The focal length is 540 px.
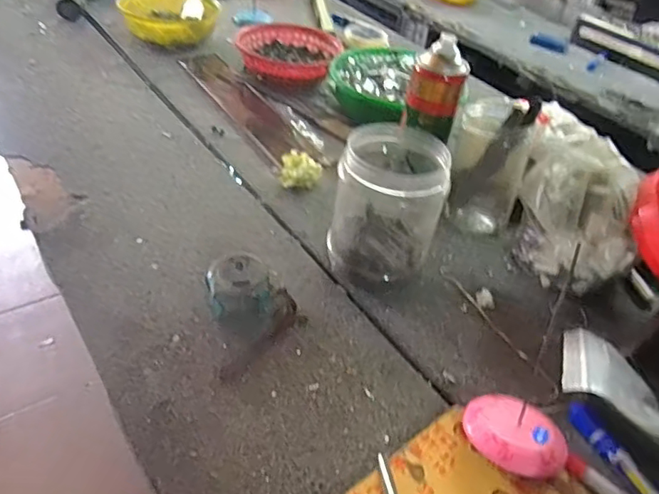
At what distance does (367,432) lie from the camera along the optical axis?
47.7 centimetres

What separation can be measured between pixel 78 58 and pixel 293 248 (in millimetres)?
660

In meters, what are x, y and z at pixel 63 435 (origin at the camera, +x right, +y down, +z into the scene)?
(-0.740, 0.527, 1.508)

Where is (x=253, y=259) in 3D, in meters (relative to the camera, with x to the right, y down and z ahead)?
(-0.081, 0.013, 0.580)

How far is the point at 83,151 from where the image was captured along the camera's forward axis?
78.1 cm

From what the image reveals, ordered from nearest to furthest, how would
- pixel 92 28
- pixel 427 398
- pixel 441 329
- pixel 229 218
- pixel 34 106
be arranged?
pixel 427 398 → pixel 441 329 → pixel 229 218 → pixel 34 106 → pixel 92 28

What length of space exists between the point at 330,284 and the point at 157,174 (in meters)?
0.315

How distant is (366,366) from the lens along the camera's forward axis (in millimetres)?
530

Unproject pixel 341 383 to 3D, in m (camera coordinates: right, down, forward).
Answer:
(0.011, 0.129, 0.513)

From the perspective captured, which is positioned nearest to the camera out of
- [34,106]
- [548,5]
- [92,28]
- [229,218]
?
[229,218]

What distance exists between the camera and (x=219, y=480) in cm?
43.6

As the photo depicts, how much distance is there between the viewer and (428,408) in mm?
502

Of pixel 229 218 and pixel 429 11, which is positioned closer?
pixel 229 218

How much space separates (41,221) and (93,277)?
5.03 inches

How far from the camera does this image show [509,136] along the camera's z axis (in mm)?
647

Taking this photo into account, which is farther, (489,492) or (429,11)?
(429,11)

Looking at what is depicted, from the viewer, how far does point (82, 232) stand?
0.646m

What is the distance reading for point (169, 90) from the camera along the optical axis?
93.3cm

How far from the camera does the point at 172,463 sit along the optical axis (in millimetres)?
444

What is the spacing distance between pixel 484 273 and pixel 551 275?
7.5cm

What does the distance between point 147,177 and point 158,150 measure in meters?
0.069

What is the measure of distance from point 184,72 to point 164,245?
0.480 metres

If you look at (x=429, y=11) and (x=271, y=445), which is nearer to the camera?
(x=271, y=445)
